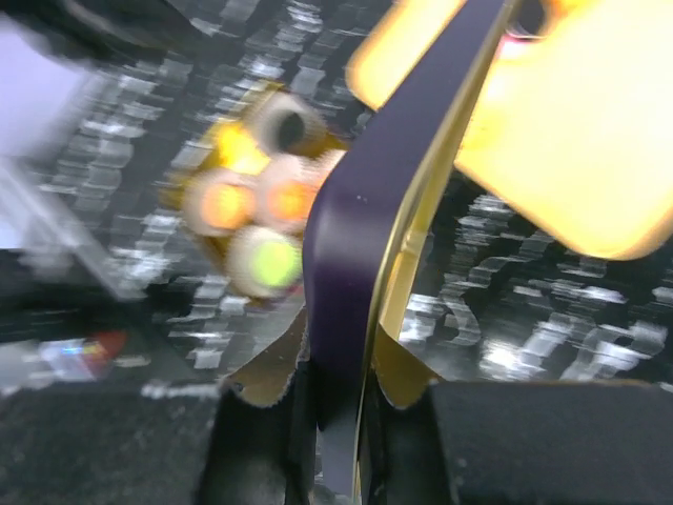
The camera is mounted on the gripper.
Operator: Checking: how far is the surface at (462,56) from my camera right now in m? Answer in a sentence.
Robot: The surface at (462,56) sits 0.090 m from the camera.
Operator: Camera-wise, the surface at (249,97) or the surface at (594,247), which is closer? Answer in a sentence.
Robot: Between the surface at (249,97) and the surface at (594,247), the one that comes first in depth is the surface at (594,247).
Operator: Can you tell if the surface at (261,133) is closer to the camera than the surface at (449,294)? (yes/no)
Robot: No.
Operator: So how far is the surface at (449,294) from the surface at (594,247) in m? Answer in a sentence.
Robot: As the crow flies, the surface at (449,294) to the surface at (594,247) is 0.121 m.
Operator: How long would a straight line from the surface at (462,56) to the surface at (249,97) be in m? Answer in a sentence.
Robot: The distance of the surface at (462,56) from the surface at (249,97) is about 0.437 m.
Operator: Camera distance of the surface at (534,128) in m? Answer in a sentence.
Robot: In this image, the depth of the surface at (534,128) is roughly 0.363 m.
Operator: Give the depth of the surface at (625,332) relative to the camera. Answer in m. Answer in a sentence.
Robot: The surface at (625,332) appears at a camera distance of 0.320 m.
